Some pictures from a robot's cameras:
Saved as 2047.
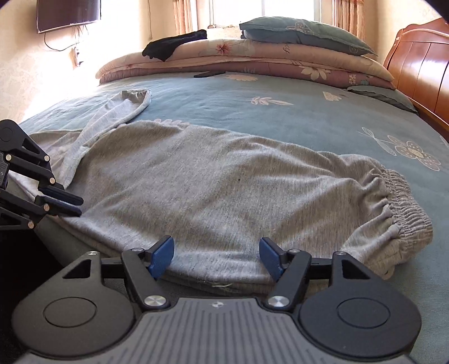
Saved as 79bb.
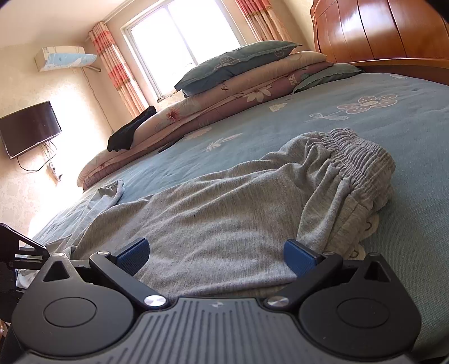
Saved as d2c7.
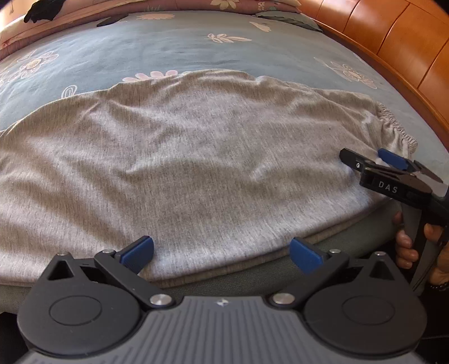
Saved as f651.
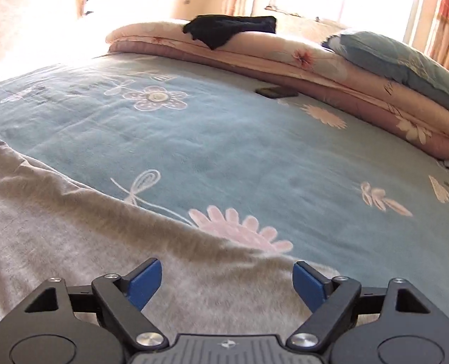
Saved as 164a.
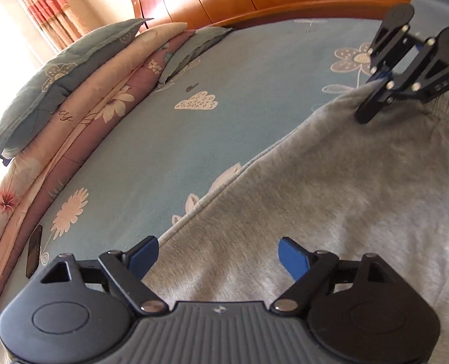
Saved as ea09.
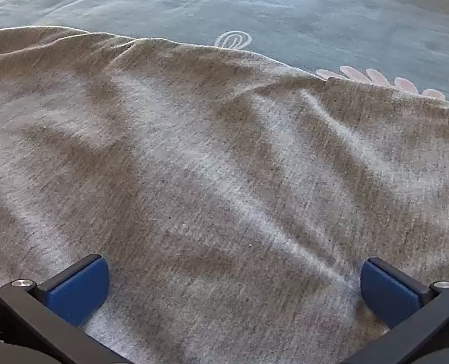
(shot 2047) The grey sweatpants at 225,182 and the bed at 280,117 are 0.257 metres apart.
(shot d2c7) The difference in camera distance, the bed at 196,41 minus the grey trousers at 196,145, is 0.197 metres.
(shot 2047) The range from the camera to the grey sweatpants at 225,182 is 0.226 metres.
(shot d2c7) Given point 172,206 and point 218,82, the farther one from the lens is point 218,82.
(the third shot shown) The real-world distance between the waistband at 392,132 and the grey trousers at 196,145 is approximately 0.329 metres.
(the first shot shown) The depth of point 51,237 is 0.185 metres.
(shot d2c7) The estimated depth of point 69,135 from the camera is 0.185 metres.
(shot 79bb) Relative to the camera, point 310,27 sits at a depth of 1.433 metres.
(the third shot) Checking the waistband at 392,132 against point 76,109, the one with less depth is point 76,109.
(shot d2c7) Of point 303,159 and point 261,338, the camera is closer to point 261,338.
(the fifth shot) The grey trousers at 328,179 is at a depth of 0.193 metres.
